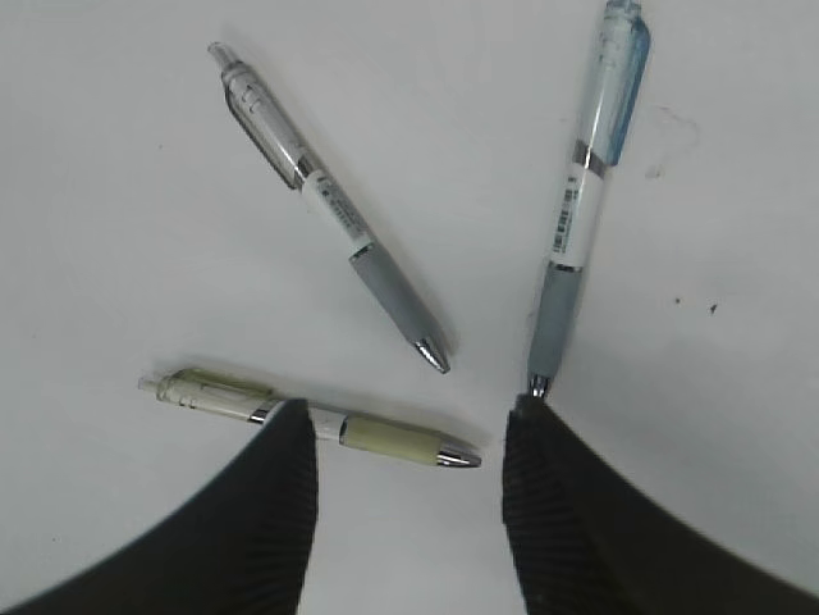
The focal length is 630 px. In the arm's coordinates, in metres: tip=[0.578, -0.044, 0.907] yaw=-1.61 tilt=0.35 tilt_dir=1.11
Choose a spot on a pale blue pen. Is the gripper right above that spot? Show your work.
Pale blue pen: pixel (621, 54)
Spot straight below the gripper: (499, 266)
Offset right in the picture ≈ 0.035 m
Offset up in the picture ≈ 0.071 m
Picture right, in the arm's axes = (cos(yaw), sin(yaw)) = (cos(-1.61), sin(-1.61)) = (-0.039, -0.999)
Picture up, in the arm's axes = (-sin(yaw), cos(yaw)) = (0.999, -0.039)
Move = offset right × picture right + offset up × picture up = 0.035 × (-0.039, -0.999) + 0.071 × (0.999, -0.039) = (0.070, -0.038) m
Goal = tip + move = (0.578, -0.044) + (0.070, -0.038) = (0.648, -0.082) m
Distance to move = √(0.070² + (-0.038)²) = 0.080 m
Lined up (within 0.02 m)? 0.080 ≥ 0.02, so no
